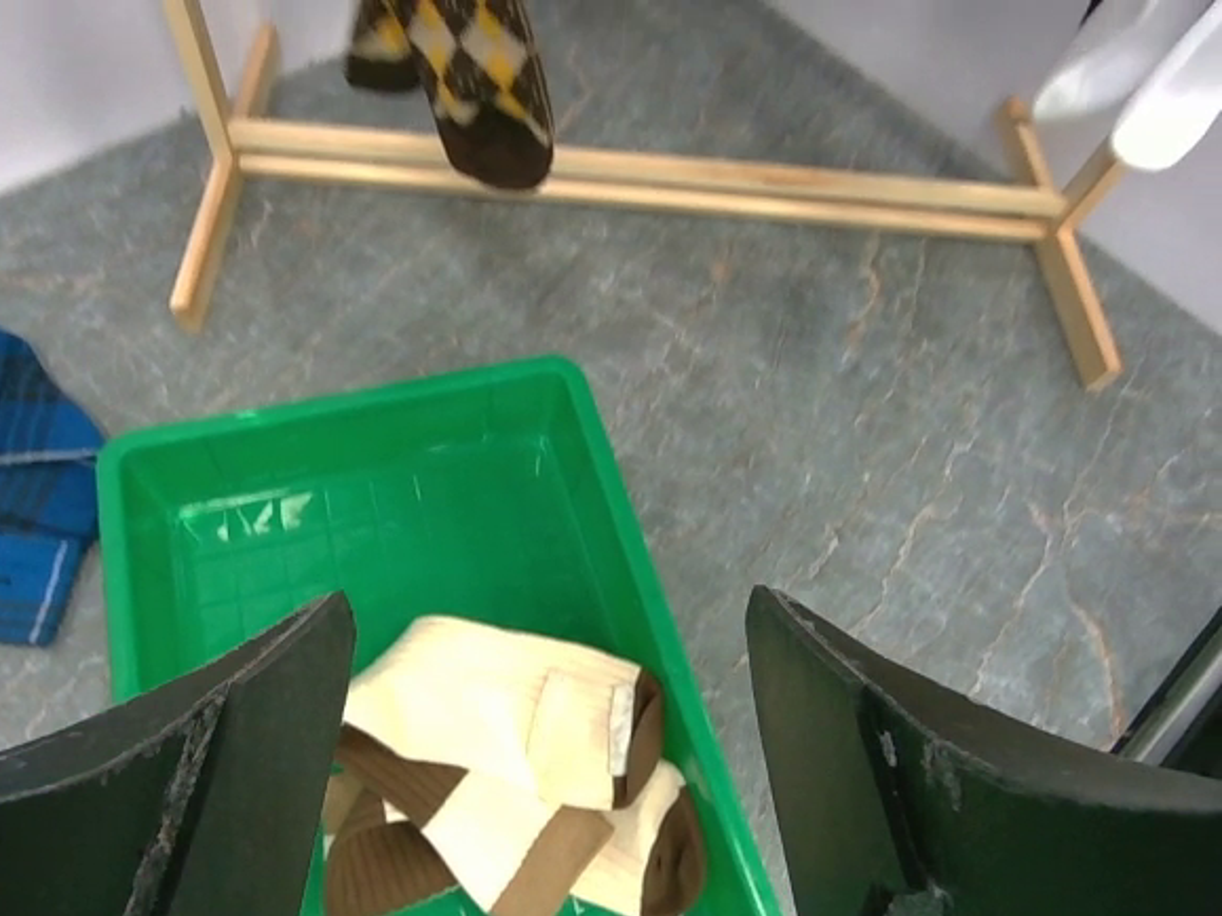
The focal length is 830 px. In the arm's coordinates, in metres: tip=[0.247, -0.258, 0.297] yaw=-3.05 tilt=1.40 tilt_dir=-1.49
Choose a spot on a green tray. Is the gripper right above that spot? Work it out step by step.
Green tray: pixel (465, 494)
Where the gripper would land: (506, 833)
Gap right in the picture ≈ -0.028 m
Gap up in the picture ≈ 0.184 m
Picture right, in the arm's axes = (cos(yaw), sin(yaw)) = (cos(-3.05), sin(-3.05)) = (-0.996, -0.091)
Picture up, in the arm's axes = (-sin(yaw), cos(yaw)) = (0.091, -0.996)
Move = gap right · picture right + gap up · picture up = -0.028 · (-0.996, -0.091) + 0.184 · (0.091, -0.996) = (0.045, -0.181) m
New position = tip + move = (0.247, -0.258) + (0.045, -0.181) = (0.292, -0.439) m
Distance to move = √(0.045² + (-0.181)²) = 0.187 m
Lined up (within 0.02 m)? 0.187 ≥ 0.02, so no
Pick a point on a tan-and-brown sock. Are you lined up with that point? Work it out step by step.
Tan-and-brown sock: pixel (558, 718)
Where the gripper would land: (506, 833)
Gap right in the picture ≈ 0.023 m
Gap up in the picture ≈ 0.051 m
Picture right, in the arm's axes = (cos(yaw), sin(yaw)) = (cos(-3.05), sin(-3.05)) = (-0.996, -0.091)
Picture up, in the arm's axes = (-sin(yaw), cos(yaw)) = (0.091, -0.996)
Move = gap right · picture right + gap up · picture up = 0.023 · (-0.996, -0.091) + 0.051 · (0.091, -0.996) = (-0.018, -0.053) m
New position = tip + move = (0.247, -0.258) + (-0.018, -0.053) = (0.229, -0.311) m
Distance to move = √((-0.018)² + (-0.053)²) = 0.056 m
Lined up (within 0.02 m)? 0.056 ≥ 0.02, so no
